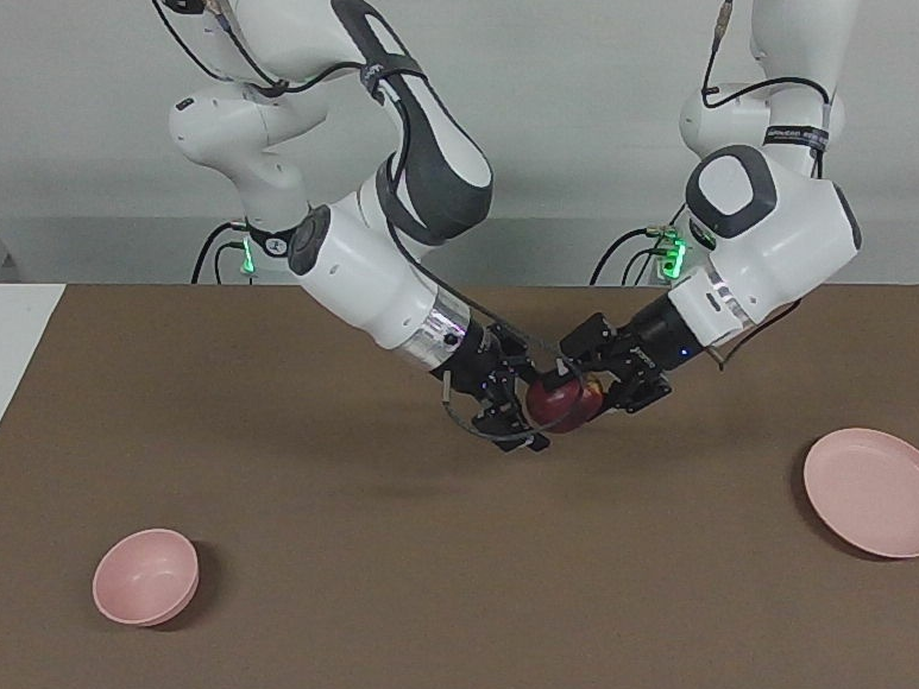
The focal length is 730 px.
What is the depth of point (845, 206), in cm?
66.9
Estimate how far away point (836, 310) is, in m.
1.21
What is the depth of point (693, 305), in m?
0.69
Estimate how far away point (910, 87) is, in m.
1.66
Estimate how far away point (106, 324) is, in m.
1.18
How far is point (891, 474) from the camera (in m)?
1.02
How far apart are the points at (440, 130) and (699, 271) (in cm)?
28.5
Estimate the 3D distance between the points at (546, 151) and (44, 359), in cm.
118.4
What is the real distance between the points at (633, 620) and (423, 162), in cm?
58.7
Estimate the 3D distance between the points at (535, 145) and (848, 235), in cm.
120.8
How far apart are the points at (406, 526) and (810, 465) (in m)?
0.56
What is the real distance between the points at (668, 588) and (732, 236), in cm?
44.5
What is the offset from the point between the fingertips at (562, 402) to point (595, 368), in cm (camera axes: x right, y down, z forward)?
2.9, -3.5, -5.6
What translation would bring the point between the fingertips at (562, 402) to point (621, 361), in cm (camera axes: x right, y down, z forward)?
5.6, -4.2, -6.3
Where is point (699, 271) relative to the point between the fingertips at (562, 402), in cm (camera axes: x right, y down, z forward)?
12.2, -12.6, -12.5
